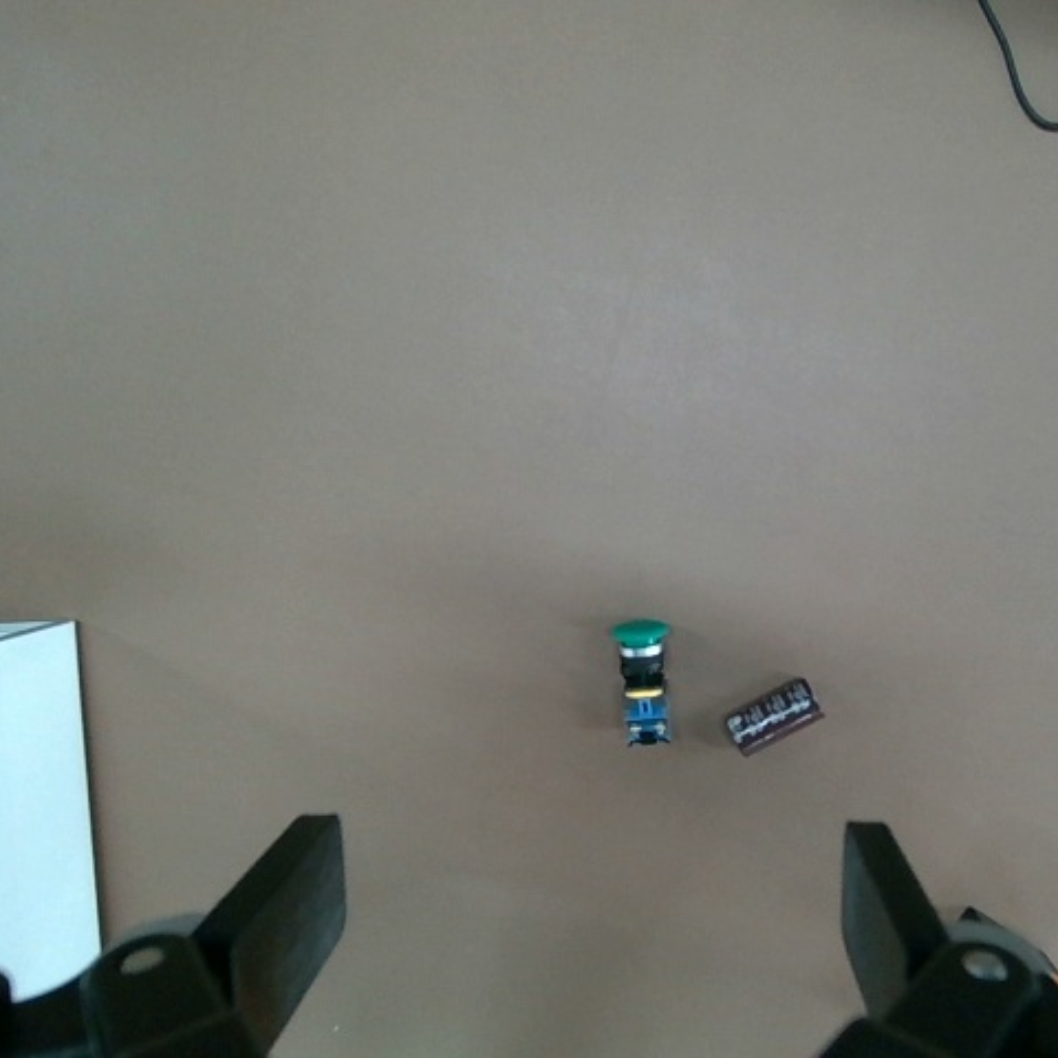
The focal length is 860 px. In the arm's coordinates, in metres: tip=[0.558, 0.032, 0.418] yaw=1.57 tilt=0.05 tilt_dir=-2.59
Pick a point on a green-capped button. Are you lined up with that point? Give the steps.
Green-capped button: at (642, 682)
Going straight down, the gripper lands at: (652, 574)
Error right in the picture ≈ -0.006 m
Error up in the picture ≈ -0.068 m
Picture right, in the arm's axes = (cos(yaw), sin(yaw)) = (cos(1.57), sin(1.57)) = (0.001, 1.000)
Picture up, in the arm's axes = (-sin(yaw), cos(yaw)) = (-1.000, 0.001)
Move = error right × picture right + error up × picture up = -0.006 × (0.001, 1.000) + (-0.068) × (-1.000, 0.001) = (0.068, -0.006) m
Goal = tip + move = (0.558, 0.032) + (0.068, -0.006) = (0.626, 0.026) m
Length of the move = √(0.068² + (-0.006)²) = 0.068 m
Lined up (within 0.02 m)? 0.068 ≥ 0.02, so no
